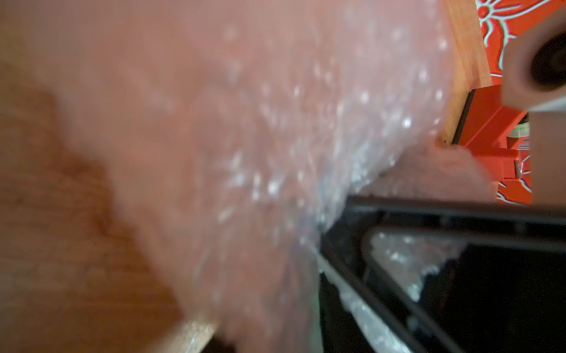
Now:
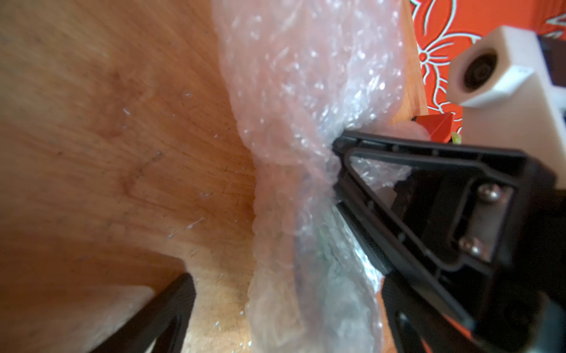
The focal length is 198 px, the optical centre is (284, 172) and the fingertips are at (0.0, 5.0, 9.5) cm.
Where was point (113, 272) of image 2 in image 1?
[98, 318]
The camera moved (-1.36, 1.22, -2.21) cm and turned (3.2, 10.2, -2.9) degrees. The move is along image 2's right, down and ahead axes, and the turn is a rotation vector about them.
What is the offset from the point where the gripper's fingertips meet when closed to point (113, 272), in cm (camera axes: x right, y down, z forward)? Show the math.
Match in image 1: (98, 318)
Lens distortion: small
Without the rotation = (98, 318) rotated by (-3.2, -10.2, 2.9) degrees = (-7, 360)
Shift in x = -7 - 113 = -120 px
Pixels from centre = -7 - 284 = -291 px
Depth = (focal length * move right - pixels from centre * move ahead) / shift = (198 * (-1.36) - (-291) * (-2.21)) / (-120) = (-269.28 - 643.11) / (-120) = -912.39 / (-120) = 7.6 cm
Right of the camera: about -6.6 cm
Down from the camera: about 3.6 cm
From the fingertips = (right, down, depth) - fingertips = (-6.6, 3.6, 7.6) - (0.0, 5.0, 9.5) = (-6.6, -1.4, -1.9) cm
Would closing now pinch that exact spot? no
